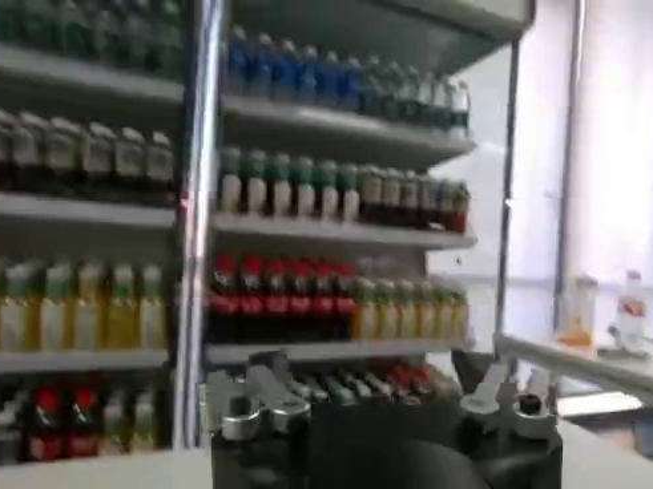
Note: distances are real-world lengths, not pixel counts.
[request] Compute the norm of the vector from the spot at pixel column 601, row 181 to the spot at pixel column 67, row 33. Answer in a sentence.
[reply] I'd say 9.1 ft.
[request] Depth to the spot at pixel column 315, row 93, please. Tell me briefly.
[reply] Looks like 4.6 ft.
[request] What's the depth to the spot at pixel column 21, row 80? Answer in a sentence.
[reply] It's 3.8 ft away.
